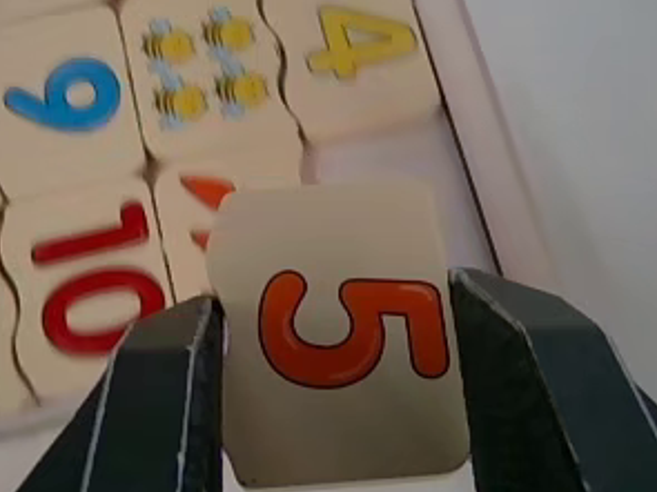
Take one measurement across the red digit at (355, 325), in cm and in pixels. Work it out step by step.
Physical size ≈ 1.2 cm
Edge pixels: (350, 384), (359, 280)
Apparent size = √((359 - 350)² + (384 - 280)²) = 104 px
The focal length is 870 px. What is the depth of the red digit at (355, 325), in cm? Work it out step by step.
Distance from the camera = focal length · physical size / apparent size = 870 · 1.2 / 104 = 10.0 cm
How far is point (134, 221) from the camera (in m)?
0.155
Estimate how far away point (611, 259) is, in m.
0.155
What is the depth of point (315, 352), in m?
0.100
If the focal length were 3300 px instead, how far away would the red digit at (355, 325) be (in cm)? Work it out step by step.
Distance from the camera = focal length · physical size / apparent size = 3300 · 1.2 / 104 = 38.1 cm
